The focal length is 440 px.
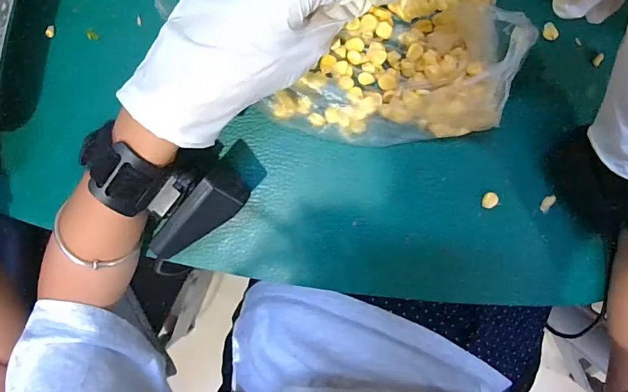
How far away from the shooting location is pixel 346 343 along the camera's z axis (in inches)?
14.90

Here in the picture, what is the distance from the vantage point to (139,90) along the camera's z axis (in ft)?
0.671

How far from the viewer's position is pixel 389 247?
0.287 metres

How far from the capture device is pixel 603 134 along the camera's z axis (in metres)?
0.188

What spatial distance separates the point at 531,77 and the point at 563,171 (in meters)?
0.068

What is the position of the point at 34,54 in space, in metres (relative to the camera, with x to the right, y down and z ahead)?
(-0.223, -0.102, 0.280)

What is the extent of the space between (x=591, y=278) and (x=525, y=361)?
0.584ft

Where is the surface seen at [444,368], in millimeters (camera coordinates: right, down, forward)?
(116, 162, 369)

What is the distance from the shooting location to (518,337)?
39.9 cm

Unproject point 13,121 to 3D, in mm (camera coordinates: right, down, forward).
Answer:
(-246, -51, 292)

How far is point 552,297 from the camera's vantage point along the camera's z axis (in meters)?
0.281

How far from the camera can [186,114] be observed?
20.3 cm

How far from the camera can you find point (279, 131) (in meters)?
0.276

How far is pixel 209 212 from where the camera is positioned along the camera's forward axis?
0.838ft

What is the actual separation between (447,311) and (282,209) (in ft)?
0.657
